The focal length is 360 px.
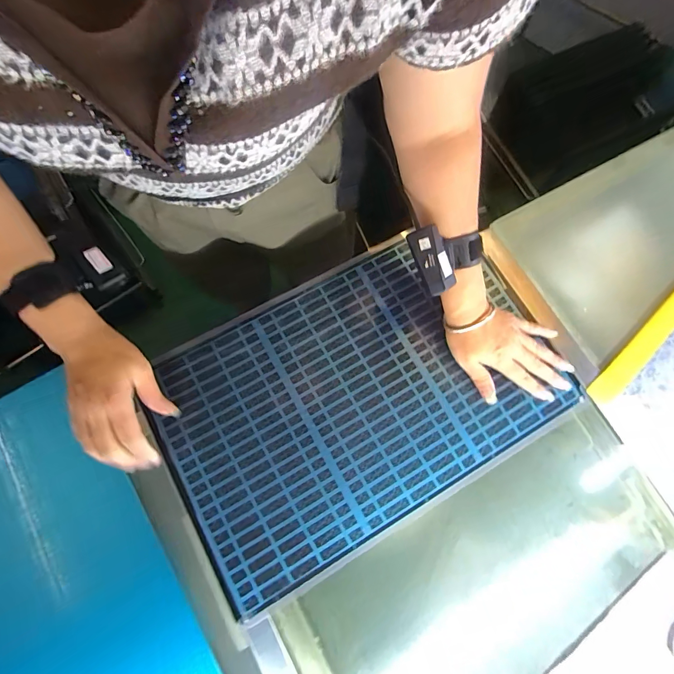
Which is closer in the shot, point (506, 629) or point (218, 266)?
point (506, 629)

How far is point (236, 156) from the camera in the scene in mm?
232

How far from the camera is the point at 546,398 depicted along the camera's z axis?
0.46 meters

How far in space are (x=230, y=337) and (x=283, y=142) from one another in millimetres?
286

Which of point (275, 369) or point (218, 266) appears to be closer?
point (275, 369)

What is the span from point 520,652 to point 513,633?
17mm

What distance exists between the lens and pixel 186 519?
1.368 feet

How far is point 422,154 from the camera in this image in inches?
14.41

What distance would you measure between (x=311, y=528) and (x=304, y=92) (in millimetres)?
419

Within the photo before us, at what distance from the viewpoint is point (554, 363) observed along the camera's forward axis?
463 millimetres

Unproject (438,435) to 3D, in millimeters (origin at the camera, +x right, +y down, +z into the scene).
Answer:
(127, 124, 448)

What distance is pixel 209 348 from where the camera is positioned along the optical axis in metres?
0.47

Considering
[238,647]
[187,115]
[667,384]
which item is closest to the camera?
[187,115]

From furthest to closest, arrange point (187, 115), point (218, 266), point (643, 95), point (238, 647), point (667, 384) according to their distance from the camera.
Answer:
point (643, 95) → point (218, 266) → point (667, 384) → point (238, 647) → point (187, 115)

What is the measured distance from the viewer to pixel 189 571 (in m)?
0.41

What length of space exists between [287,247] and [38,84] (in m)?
0.86

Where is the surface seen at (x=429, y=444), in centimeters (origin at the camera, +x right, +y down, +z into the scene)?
(11.5, 13.3, 44.5)

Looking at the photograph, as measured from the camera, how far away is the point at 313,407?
452mm

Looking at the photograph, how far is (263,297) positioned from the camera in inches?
39.46

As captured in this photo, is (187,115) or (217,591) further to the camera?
(217,591)

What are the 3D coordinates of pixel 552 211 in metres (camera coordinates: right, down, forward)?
(0.347, -0.202, 0.574)

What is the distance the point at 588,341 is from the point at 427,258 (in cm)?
28.6

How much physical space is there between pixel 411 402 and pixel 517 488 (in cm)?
16.5
